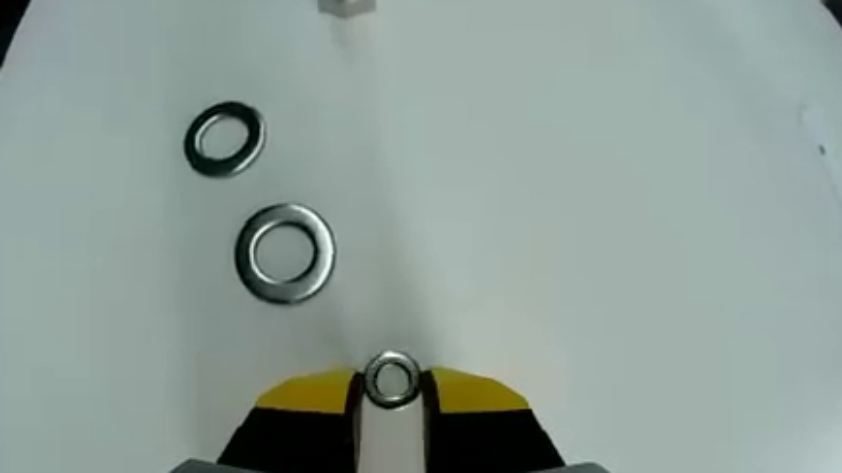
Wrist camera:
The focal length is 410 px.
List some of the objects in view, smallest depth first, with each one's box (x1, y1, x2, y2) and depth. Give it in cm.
metal washer: [364, 351, 420, 409], 12.8 cm
metal washer: [234, 204, 335, 304], 14.9 cm
metal washer: [184, 101, 265, 178], 16.2 cm

